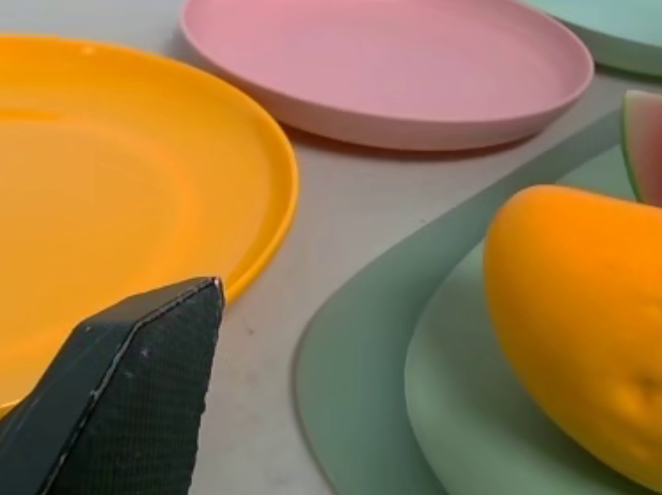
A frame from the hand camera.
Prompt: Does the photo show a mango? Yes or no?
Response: yes

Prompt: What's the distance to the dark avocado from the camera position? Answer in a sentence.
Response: I can't answer that: there isn't a dark avocado in the photo.

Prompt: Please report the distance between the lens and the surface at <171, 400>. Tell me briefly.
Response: 3.3in, roughly.

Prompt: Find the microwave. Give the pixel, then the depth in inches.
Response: I don't see the microwave anywhere in the frame.

